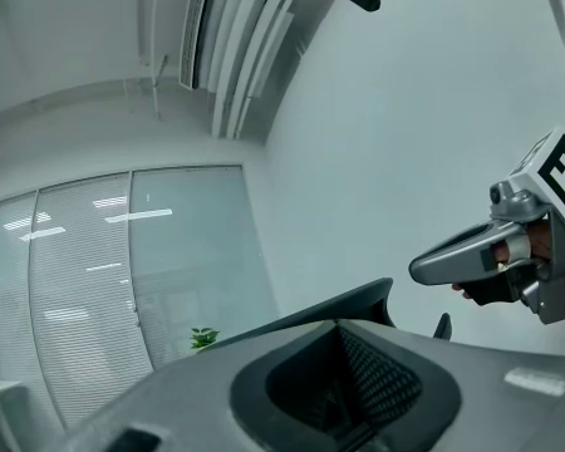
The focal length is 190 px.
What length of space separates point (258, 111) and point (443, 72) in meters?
2.565

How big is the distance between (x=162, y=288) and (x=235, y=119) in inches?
80.85

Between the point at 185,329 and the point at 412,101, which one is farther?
the point at 185,329

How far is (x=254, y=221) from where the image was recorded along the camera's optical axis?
88.59 inches

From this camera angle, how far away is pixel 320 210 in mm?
1473

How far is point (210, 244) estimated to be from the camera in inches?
78.63

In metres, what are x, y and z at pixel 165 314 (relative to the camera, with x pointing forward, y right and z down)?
(1.589, -1.108, 0.783)

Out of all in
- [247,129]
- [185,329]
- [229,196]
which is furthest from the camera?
[247,129]

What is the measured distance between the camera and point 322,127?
4.524ft

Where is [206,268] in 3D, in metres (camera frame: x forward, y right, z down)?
(1.893, -0.771, 0.412)

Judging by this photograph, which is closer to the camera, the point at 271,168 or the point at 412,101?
the point at 412,101

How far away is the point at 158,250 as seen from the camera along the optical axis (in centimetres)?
179.3

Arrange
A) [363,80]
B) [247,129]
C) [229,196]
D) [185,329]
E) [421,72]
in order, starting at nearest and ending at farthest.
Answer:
1. [421,72]
2. [363,80]
3. [185,329]
4. [229,196]
5. [247,129]

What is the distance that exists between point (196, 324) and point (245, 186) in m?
1.617

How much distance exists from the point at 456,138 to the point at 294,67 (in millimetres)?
1900

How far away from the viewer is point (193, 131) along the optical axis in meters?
2.423

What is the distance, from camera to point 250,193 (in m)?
2.350

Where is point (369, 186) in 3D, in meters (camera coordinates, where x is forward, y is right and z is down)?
(1.012, 0.499, -0.238)

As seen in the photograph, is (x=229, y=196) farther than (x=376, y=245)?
Yes

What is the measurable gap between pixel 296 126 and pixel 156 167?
5.439ft

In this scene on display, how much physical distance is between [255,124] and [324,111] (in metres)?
1.722

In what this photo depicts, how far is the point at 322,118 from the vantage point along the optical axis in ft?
4.493

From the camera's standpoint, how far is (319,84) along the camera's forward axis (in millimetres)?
1370
